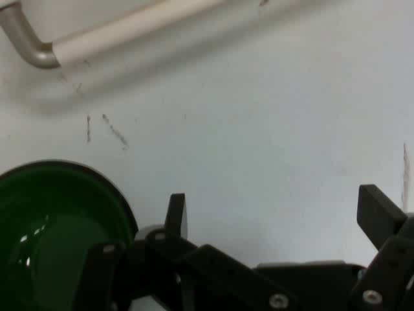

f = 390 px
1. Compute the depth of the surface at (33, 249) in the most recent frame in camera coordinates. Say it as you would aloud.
three hundred twenty-two millimetres
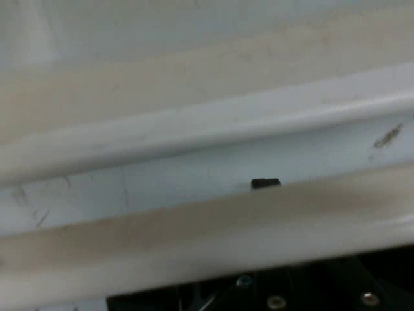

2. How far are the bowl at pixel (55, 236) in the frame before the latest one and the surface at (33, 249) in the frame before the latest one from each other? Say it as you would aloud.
twenty millimetres
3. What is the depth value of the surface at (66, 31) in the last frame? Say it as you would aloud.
two hundred forty-seven millimetres
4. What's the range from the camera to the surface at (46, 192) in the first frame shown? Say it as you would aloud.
three hundred eleven millimetres
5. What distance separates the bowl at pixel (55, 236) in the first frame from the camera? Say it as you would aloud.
three hundred twenty-three millimetres
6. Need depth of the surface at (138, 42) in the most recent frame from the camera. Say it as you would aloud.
two hundred forty-seven millimetres
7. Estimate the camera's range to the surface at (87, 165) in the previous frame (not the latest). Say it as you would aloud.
three hundred forty-two millimetres
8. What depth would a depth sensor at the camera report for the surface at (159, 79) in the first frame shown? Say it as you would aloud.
three hundred fifty millimetres
